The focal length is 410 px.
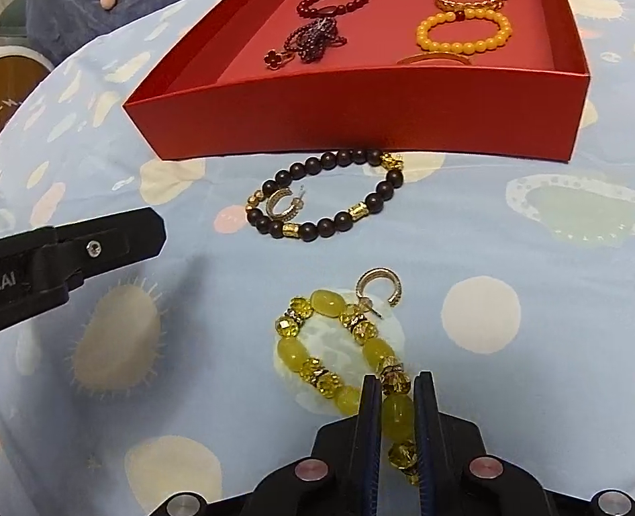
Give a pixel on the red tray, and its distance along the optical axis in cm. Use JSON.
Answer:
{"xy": [363, 117], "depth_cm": 18.2}

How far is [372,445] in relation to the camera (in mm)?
82

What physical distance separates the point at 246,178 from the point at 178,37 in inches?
11.53

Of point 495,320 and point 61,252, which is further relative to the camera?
point 495,320

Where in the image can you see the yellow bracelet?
(329, 356)

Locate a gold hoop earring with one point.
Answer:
(380, 287)

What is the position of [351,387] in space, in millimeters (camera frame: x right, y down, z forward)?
(11, 46, 143)

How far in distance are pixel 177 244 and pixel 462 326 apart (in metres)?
0.15

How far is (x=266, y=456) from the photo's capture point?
0.14 meters

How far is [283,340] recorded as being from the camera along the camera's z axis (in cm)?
16.2

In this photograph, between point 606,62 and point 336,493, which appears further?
point 606,62

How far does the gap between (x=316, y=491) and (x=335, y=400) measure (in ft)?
0.24

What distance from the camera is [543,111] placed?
0.472 feet

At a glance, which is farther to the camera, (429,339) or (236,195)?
(236,195)

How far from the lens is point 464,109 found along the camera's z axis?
159 millimetres

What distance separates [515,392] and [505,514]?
7.9 centimetres

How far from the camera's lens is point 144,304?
0.656ft

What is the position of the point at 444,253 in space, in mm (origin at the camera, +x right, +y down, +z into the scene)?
(50, -2, 160)

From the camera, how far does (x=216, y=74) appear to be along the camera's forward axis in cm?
29.2

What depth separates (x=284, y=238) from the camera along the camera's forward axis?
190mm
